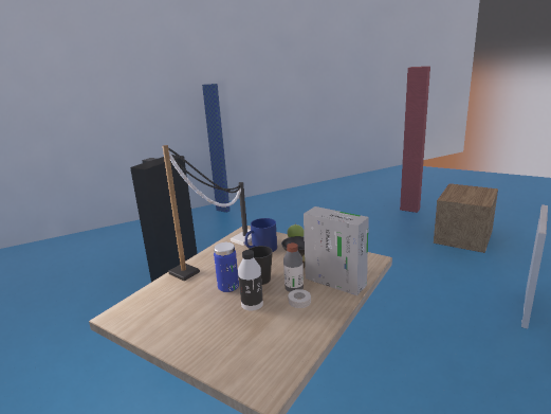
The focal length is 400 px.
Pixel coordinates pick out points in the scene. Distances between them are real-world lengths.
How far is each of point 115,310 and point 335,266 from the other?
619 mm

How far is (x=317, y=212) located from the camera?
112.4 centimetres

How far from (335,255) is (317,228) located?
89 millimetres

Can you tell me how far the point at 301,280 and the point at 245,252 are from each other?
0.655 feet

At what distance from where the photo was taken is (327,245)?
1.108m

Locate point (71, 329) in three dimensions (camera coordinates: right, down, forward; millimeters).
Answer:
(-1293, 784, 2483)

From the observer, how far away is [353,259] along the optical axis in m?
1.072

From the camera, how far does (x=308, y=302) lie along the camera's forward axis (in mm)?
1067

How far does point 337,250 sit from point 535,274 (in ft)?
5.470

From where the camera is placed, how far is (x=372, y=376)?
204.5cm

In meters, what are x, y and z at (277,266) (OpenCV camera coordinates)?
(0.007, 0.190, 1.274)

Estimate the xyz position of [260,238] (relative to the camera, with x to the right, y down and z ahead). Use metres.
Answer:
(-0.050, 0.109, 1.337)

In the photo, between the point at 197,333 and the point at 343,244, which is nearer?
the point at 197,333

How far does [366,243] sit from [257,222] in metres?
0.437

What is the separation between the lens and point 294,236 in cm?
139.9

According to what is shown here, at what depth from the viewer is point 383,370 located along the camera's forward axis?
6.832 ft

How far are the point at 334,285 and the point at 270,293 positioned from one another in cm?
18.3

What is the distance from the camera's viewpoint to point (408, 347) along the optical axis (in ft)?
7.302

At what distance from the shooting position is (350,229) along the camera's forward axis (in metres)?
1.046
